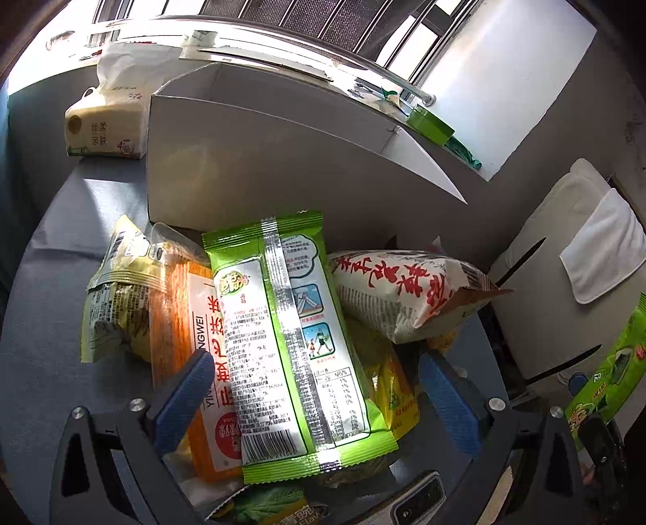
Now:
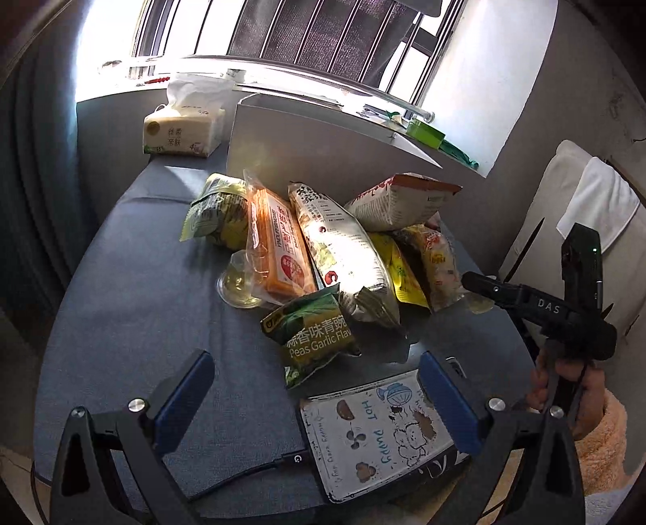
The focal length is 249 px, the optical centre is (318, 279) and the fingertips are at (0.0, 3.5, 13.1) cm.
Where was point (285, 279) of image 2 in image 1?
[225, 463]
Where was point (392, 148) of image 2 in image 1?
[392, 166]
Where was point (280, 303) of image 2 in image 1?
[221, 495]
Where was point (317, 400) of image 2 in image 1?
out of view
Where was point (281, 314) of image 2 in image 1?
[229, 505]
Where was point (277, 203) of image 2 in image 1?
[210, 291]
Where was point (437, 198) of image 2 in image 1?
[477, 311]
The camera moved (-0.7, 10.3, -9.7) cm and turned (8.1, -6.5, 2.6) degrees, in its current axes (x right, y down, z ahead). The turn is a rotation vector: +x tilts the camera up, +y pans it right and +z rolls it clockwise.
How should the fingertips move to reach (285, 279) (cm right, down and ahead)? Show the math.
Same point in image 1: (225, 463)
Lens distortion: too large to triangulate
Depth by eye ≈ 17.7 cm
Right of the camera = (x − centre x) × depth / focal length = (285 − 318) × 17.7 / 249 = -2.3 cm
Down from the camera = (y − centre y) × depth / focal length = (279 − 279) × 17.7 / 249 = 0.0 cm
Offset = (right, down, depth) − fingertips = (-2.3, 0.0, 17.7) − (0.0, 3.5, 13.1) = (-2.3, -3.5, 4.6) cm
Between the fingers? no
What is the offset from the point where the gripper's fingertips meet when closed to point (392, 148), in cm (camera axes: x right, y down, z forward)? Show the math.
Same point in image 1: (392, 166)
Lens distortion: too large to triangulate
Depth by eye ≈ 27.4 cm
Right of the camera ≈ 9.4 cm
Down from the camera ≈ -16.6 cm
Offset = (right, down, depth) − fingertips = (9.4, -16.6, 27.4) − (0.0, 3.5, 13.1) = (9.4, -20.1, 14.3) cm
Between the fingers? no
